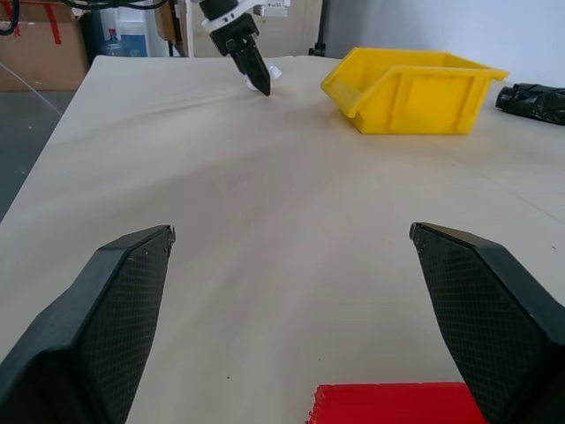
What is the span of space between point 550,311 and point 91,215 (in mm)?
255

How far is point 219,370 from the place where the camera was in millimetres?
151

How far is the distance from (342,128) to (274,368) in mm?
325

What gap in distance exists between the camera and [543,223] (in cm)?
27.8

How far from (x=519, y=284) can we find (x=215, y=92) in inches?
19.68

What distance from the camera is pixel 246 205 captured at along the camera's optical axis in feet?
0.86

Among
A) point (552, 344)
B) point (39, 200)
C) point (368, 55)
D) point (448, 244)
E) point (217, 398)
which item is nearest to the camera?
point (552, 344)

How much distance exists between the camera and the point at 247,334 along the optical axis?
168 mm

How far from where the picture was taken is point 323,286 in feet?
0.65

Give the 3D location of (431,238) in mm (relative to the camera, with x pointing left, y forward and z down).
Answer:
(-41, 92, 7)

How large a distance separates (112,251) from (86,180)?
0.24 m

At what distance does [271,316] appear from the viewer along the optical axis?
0.18m

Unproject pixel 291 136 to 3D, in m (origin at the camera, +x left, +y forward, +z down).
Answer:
(-0.016, 0.385, -0.083)

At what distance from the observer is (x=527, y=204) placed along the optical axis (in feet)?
0.99

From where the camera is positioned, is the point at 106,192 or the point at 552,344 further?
the point at 106,192

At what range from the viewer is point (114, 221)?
9.32 inches

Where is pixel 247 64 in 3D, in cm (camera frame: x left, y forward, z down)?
(4.0, 46.8, -19.7)

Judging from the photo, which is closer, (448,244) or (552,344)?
(552,344)

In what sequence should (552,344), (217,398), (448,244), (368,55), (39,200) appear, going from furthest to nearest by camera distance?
(368,55)
(39,200)
(217,398)
(448,244)
(552,344)

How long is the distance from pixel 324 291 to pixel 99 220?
15.9 centimetres

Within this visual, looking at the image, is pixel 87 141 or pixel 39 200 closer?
pixel 39 200

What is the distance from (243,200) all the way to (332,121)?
0.725ft

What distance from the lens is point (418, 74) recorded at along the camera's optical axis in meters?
0.37
